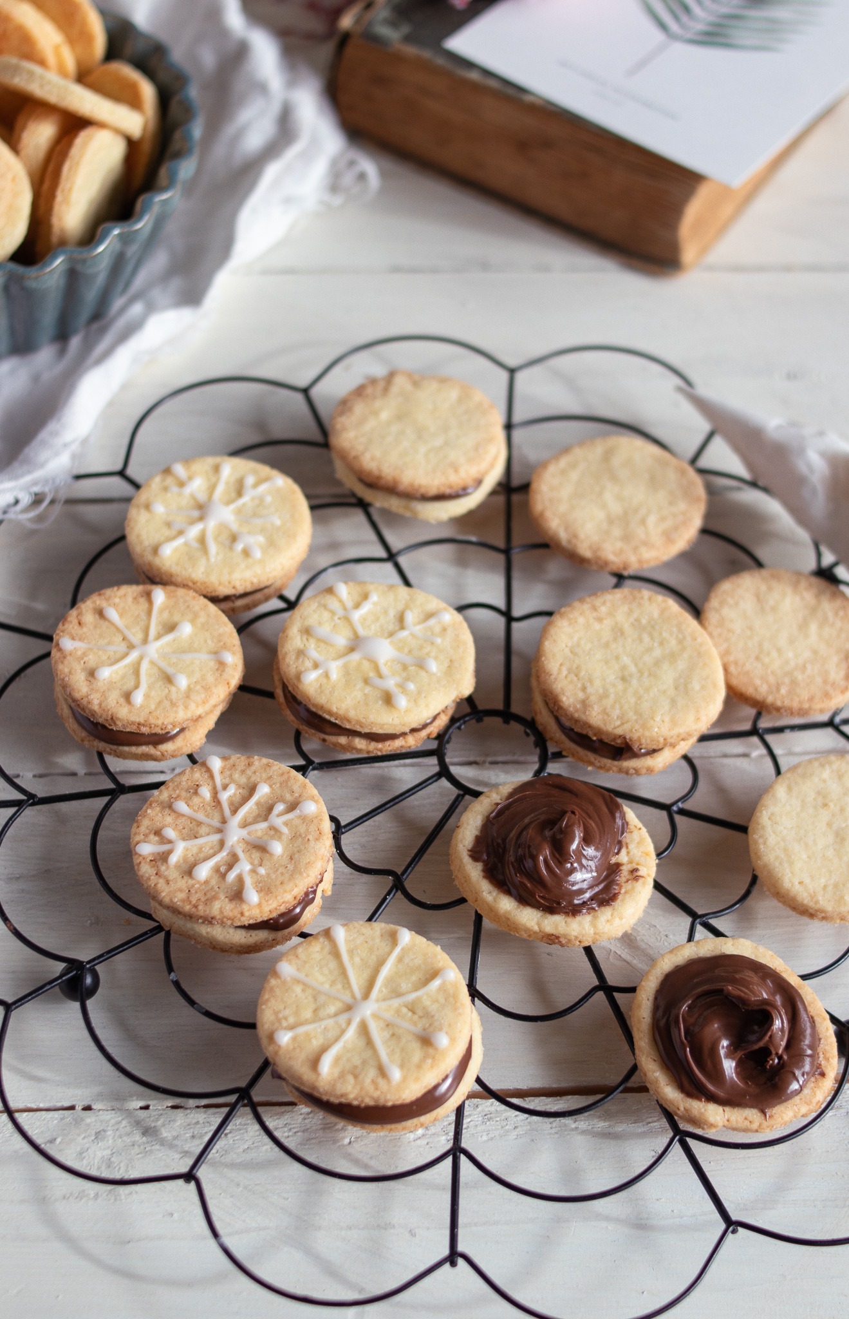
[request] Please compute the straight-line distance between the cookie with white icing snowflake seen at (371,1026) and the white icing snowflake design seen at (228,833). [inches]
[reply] 2.3 inches.
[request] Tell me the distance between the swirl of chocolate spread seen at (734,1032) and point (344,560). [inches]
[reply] 7.1 inches.
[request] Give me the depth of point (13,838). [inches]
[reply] 17.0 inches.
